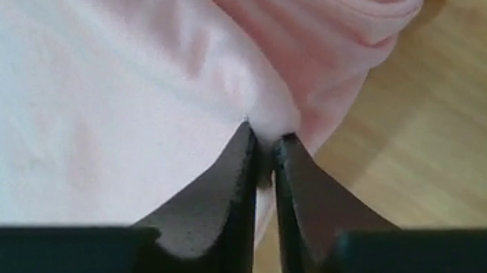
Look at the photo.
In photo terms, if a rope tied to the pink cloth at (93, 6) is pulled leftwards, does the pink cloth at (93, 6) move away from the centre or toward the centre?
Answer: away from the centre
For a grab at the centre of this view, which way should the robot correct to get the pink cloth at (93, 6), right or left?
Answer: left
